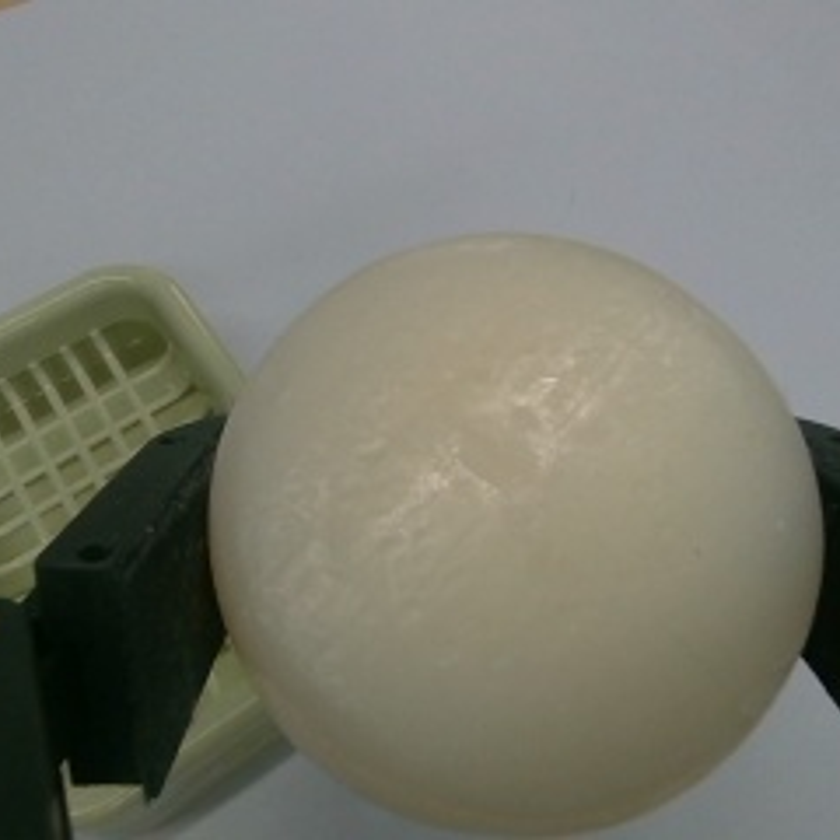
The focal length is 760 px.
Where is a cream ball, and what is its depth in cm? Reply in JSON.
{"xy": [516, 533], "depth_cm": 6.7}
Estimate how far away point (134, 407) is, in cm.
19.9
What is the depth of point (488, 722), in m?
0.065
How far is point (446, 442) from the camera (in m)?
0.070
